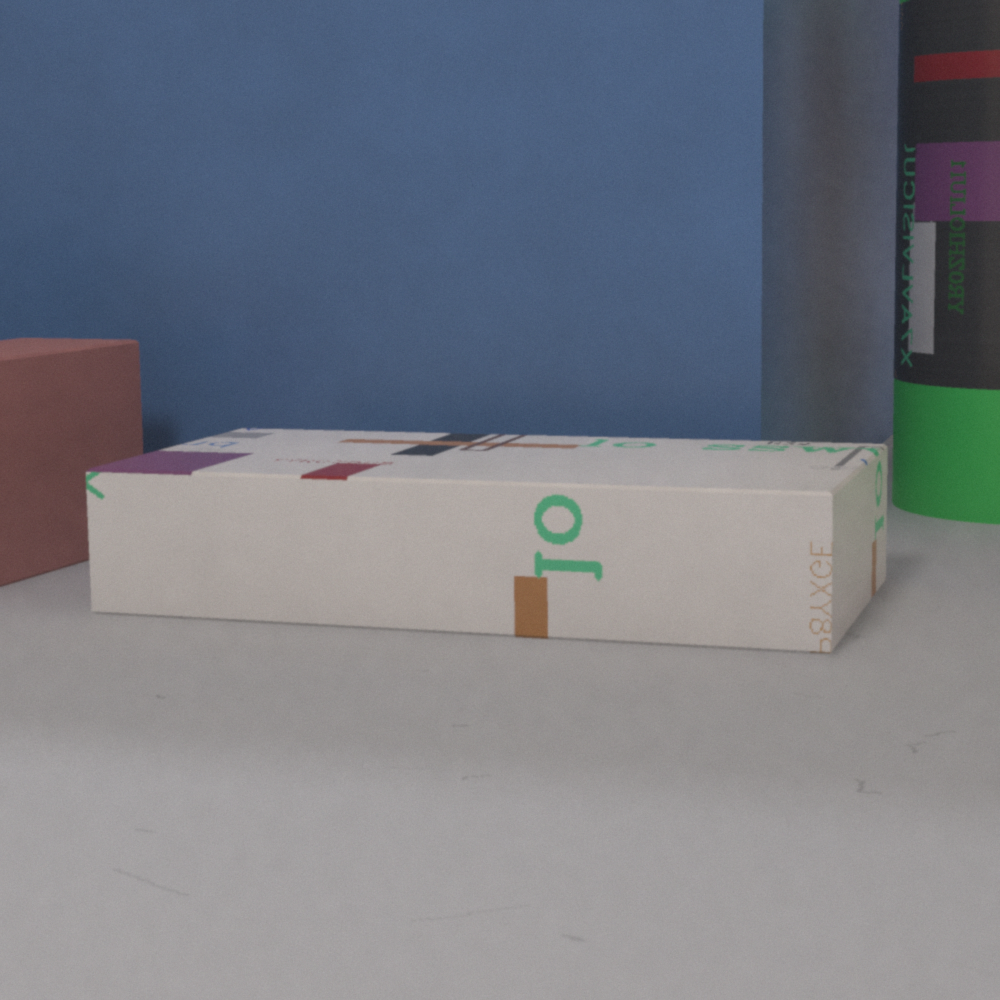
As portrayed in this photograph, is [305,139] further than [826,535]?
Yes

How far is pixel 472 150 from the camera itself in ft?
1.940

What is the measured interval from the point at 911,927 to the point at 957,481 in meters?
0.356

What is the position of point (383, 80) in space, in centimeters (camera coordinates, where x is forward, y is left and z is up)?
(59.6, 3.3, 12.0)

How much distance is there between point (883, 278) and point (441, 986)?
1.907 feet

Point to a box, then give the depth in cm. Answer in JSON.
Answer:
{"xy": [498, 535], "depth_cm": 46.9}

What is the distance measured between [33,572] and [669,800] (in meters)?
0.259

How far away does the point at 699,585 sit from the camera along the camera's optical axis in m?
0.456

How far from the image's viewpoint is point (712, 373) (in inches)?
22.80

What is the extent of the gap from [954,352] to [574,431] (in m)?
0.120

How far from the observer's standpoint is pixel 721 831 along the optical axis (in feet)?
1.075

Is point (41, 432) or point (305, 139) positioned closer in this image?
point (41, 432)

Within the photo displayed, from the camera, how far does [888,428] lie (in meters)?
0.835

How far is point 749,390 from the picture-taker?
0.577 metres

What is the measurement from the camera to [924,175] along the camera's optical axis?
625mm

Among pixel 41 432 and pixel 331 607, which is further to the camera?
pixel 41 432

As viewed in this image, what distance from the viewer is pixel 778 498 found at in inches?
17.63

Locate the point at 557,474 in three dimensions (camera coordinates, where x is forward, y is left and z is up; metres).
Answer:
(0.478, -0.013, 0.006)
